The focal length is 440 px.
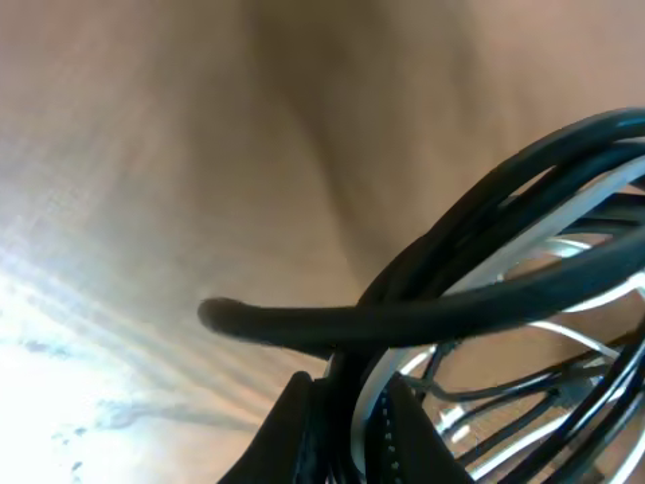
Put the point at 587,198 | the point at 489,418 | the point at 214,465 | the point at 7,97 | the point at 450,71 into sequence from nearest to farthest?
the point at 587,198, the point at 7,97, the point at 214,465, the point at 450,71, the point at 489,418

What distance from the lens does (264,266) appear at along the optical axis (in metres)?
0.218

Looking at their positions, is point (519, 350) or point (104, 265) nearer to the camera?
point (104, 265)

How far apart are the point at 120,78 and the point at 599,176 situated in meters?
0.181

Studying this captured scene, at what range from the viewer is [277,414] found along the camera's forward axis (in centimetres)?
7.3

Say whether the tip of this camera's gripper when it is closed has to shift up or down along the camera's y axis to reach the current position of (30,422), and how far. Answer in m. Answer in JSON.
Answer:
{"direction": "down", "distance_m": 0.041}

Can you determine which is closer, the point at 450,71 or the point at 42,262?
the point at 42,262

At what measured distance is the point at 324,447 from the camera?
0.081m

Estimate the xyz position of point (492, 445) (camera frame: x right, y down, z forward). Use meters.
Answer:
(0.108, 0.129, 0.268)

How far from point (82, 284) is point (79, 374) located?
0.039 m

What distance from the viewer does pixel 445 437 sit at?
0.268m

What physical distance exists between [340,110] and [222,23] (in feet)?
0.222

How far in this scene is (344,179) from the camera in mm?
230

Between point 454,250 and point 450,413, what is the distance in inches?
8.77

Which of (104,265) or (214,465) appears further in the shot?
(214,465)

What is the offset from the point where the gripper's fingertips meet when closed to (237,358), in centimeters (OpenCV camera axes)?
(-4.7, 2.4, 12.4)

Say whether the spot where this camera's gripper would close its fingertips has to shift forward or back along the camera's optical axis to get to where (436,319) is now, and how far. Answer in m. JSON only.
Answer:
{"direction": "back", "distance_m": 0.025}

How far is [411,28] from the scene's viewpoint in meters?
0.235

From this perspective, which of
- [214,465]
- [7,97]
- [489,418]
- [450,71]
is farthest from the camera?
[489,418]

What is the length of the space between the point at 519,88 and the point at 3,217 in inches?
11.03

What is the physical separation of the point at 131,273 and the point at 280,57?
0.121 m

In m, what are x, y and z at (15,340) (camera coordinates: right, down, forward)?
(-0.123, 0.040, 0.183)

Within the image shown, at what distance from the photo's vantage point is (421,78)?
0.241 metres

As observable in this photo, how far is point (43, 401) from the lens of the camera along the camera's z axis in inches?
7.44

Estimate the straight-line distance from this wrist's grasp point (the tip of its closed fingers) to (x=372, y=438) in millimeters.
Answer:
16

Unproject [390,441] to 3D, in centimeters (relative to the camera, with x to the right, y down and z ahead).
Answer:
(1.1, 3.1, 6.7)

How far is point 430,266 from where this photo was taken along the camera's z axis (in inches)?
3.40
